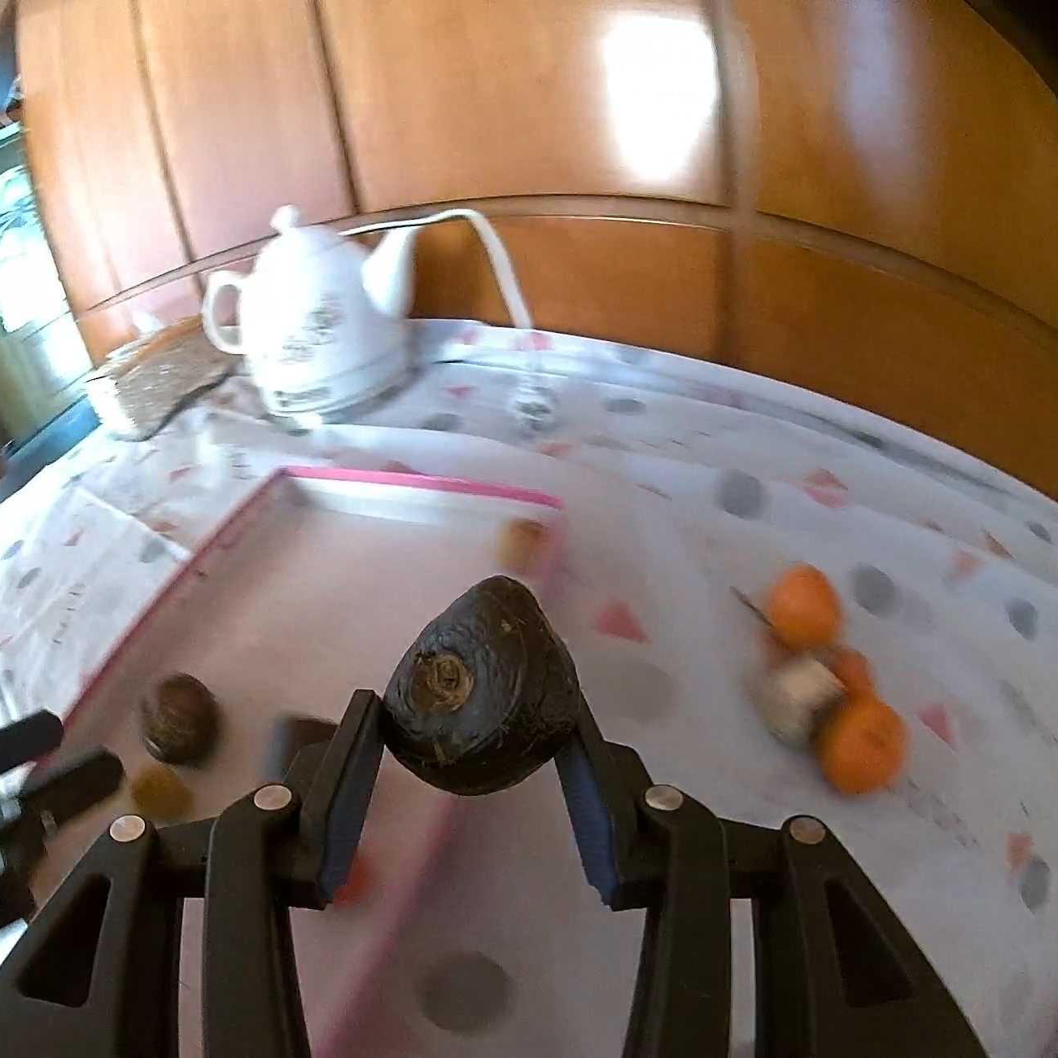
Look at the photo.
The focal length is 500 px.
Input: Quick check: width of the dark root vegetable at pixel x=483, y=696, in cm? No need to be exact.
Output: 4
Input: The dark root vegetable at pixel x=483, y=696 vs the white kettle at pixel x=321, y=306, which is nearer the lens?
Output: dark root vegetable
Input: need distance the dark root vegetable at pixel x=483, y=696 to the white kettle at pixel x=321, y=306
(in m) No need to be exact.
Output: 0.36
